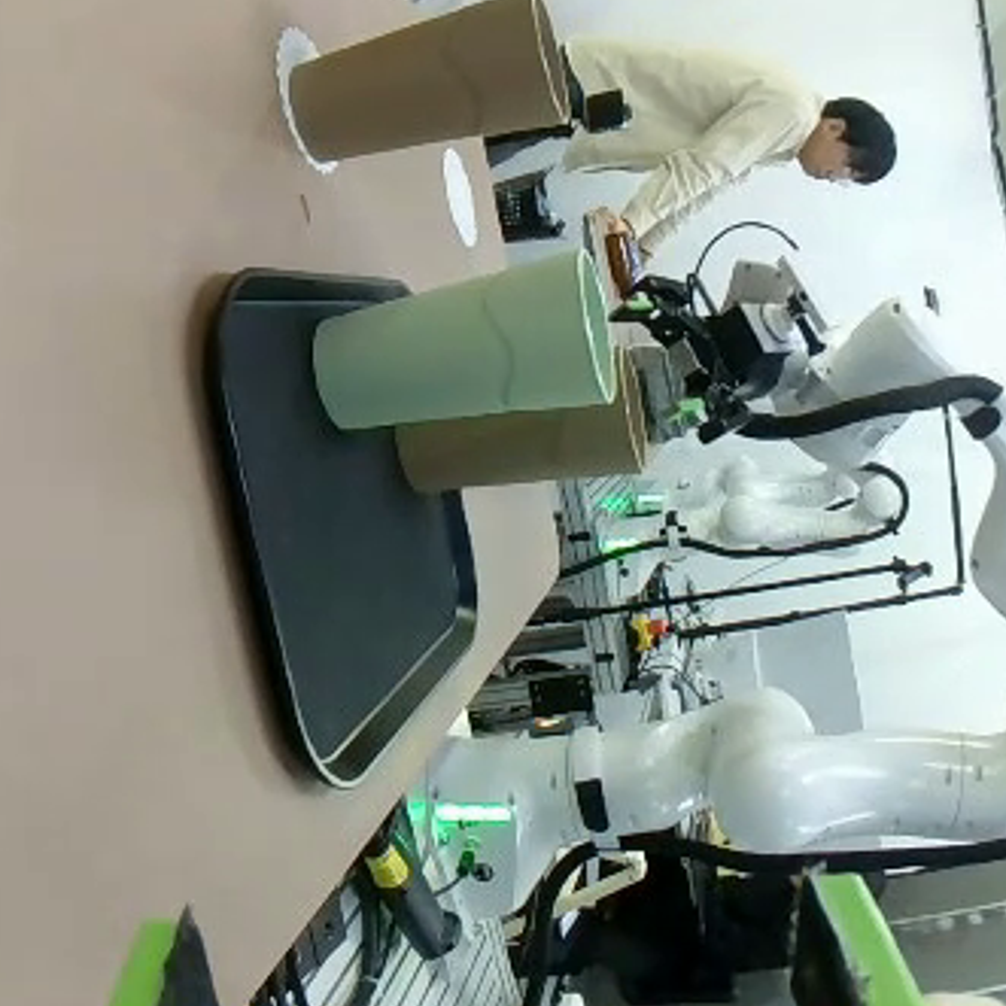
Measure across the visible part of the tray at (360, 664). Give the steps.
True span ≈ 26.9 cm
Opposite edges: (293, 275), (397, 738)
Span in the image = sqrt((397 - 293)^2 + (738 - 275)^2) = 475 px
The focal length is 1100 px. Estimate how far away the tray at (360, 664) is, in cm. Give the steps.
Depth = focal length * true span / span in the image = 1100 * 26.9 / 475 = 62.3 cm
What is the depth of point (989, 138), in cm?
323.6
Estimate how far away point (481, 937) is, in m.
1.17
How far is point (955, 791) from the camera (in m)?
0.96
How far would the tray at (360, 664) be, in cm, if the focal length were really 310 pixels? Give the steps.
Depth = focal length * true span / span in the image = 310 * 26.9 / 475 = 17.6 cm
